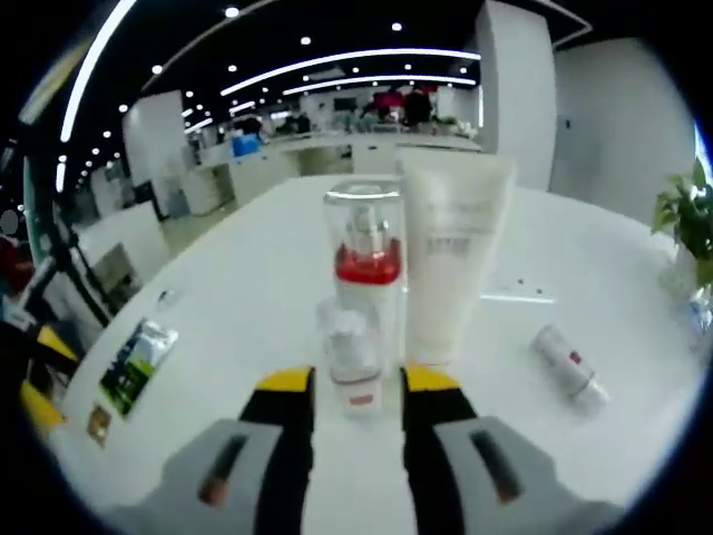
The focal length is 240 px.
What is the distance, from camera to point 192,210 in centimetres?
287.9

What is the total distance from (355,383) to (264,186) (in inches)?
106.59

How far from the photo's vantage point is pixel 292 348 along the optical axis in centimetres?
22.8

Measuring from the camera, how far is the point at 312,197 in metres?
0.62

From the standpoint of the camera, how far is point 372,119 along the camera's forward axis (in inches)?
151.21

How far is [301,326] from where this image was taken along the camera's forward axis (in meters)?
0.25

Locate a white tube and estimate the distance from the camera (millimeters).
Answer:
(450, 251), 107 millimeters

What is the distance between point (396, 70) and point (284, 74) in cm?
250.6

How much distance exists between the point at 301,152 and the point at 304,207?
2.39 m

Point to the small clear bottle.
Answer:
[357, 357]

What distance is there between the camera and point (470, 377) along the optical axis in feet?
0.59

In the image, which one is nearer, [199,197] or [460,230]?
[460,230]

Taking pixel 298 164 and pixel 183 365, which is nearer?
pixel 183 365

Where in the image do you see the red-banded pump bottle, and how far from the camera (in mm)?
[363,251], 121 mm

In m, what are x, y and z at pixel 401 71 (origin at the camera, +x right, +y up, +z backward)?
(1.000, 4.387, -3.893)

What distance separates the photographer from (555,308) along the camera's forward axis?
0.732ft

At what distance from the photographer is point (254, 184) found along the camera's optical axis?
7.931ft

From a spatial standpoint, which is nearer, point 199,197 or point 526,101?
point 526,101

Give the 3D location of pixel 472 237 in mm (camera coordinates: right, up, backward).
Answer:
(56, 13, -104)

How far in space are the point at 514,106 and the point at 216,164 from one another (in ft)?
11.24
